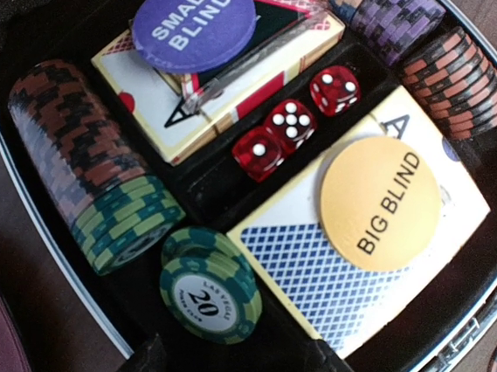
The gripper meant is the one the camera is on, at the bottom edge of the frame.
Operator: does the gripper need to shift right to line up with the purple disc @ (190, 28)
Reply YES or NO.
Robot: NO
Operator: What distance separates the yellow disc @ (380, 200) from the camera?
Robot: about 9.1 centimeters
Operator: If the end effector should aim straight at the yellow disc @ (380, 200), what in-plane move is needed?
Robot: 4.8 centimeters right; 5.0 centimeters up
Operator: In the wrist view, how should the gripper be shifted to sit in line with the red die @ (334, 88)?
Robot: 3.8 centimeters right; 8.4 centimeters up
Operator: Still short of the red die @ (334, 88) after the jaws advance 7.9 centimeters straight ahead? Reply YES or NO.
Robot: NO
Operator: Please estimate how far the purple disc @ (190, 28) lies ahead of the gripper tips along its pointing axis.
Robot: about 4.5 centimeters
